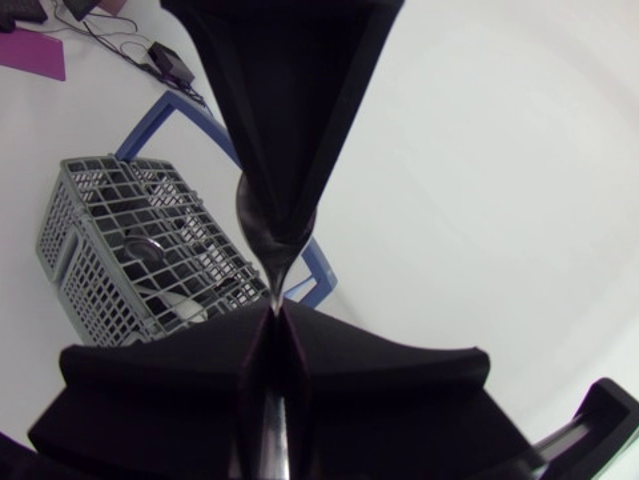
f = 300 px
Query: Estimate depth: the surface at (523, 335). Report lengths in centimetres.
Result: Around 61.2 centimeters
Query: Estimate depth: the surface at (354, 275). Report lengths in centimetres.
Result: Around 77.6 centimeters
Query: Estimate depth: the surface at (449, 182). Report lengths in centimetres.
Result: Around 68.3 centimeters
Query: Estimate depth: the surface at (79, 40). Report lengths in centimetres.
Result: Around 50.3 centimeters
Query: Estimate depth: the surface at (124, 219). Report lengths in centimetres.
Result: Around 20.3 centimeters
